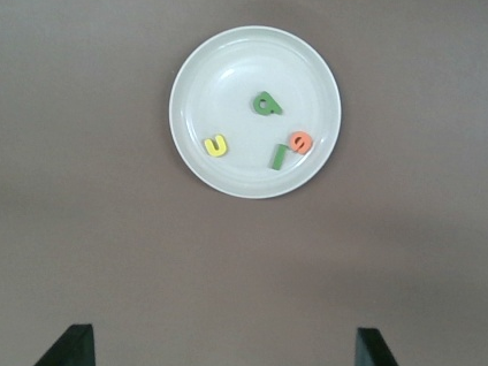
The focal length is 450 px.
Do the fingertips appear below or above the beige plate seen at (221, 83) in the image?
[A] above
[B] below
[B] below
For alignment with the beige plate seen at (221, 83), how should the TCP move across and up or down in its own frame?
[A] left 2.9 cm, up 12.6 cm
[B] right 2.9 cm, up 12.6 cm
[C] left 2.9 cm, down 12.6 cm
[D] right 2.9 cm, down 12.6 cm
[A] left 2.9 cm, up 12.6 cm
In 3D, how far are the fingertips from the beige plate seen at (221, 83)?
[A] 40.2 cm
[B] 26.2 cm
[A] 40.2 cm
